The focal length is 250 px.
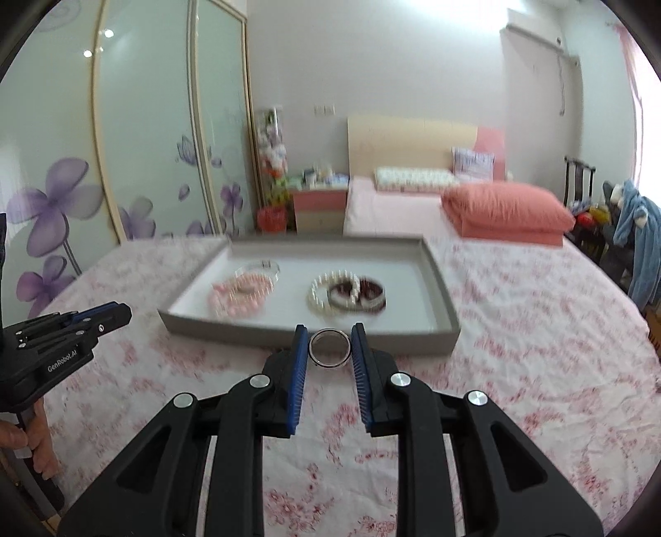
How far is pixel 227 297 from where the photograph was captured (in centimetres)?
31.0

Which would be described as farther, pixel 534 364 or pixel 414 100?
pixel 414 100

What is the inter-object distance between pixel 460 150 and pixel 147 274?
2.26m

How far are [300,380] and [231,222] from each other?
6.476ft

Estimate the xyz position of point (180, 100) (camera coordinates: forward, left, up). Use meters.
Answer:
(1.085, 0.898, 1.002)

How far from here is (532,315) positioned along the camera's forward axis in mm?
246

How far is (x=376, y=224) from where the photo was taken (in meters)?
1.29

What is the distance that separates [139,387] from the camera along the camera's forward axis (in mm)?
189

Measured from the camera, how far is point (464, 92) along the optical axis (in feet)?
5.37

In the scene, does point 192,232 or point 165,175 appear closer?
point 165,175

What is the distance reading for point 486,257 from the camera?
37.6 cm

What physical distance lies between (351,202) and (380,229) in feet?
1.62

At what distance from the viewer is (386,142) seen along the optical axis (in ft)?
6.38

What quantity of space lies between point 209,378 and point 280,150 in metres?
2.12

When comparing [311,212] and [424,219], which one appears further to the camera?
[311,212]

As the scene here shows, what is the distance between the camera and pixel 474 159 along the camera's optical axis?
177.5 cm

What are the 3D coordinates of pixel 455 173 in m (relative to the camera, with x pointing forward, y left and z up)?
(1.869, -1.060, 0.800)
